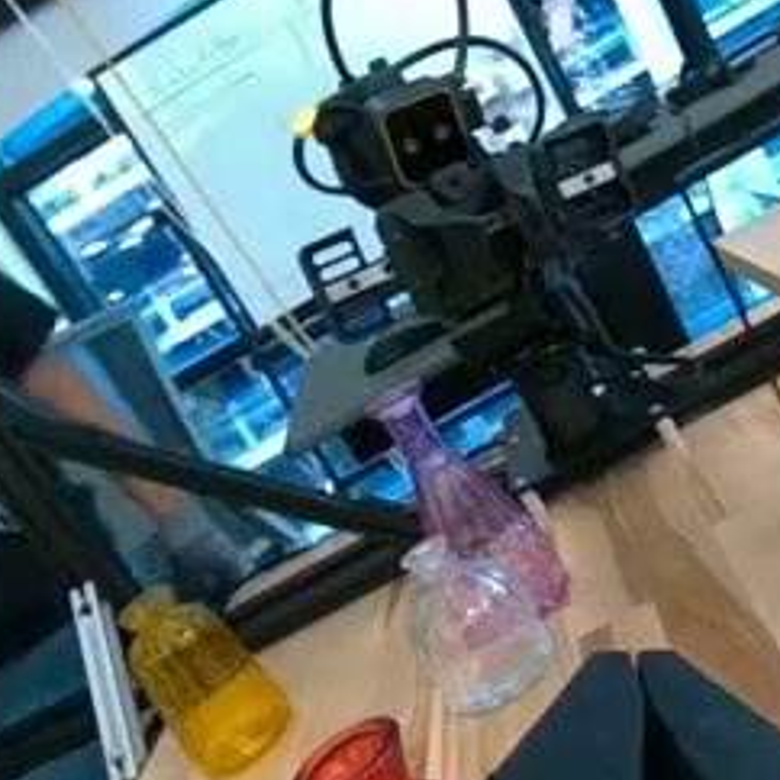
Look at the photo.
After the ribbed pink vase near <472, 514> and the yellow vase near <220, 704> trade places, the yellow vase near <220, 704> ends up on which side of where it started in the image, left or right?
=> right
Tallying items from right to left across the image, does the yellow vase near <220, 704> get tallied before the ribbed pink vase near <472, 514>?
=> no
If this image loads line by line from the top down, which of the ribbed pink vase near <472, 514> or the yellow vase near <220, 704> appears on screen first?
=> the ribbed pink vase
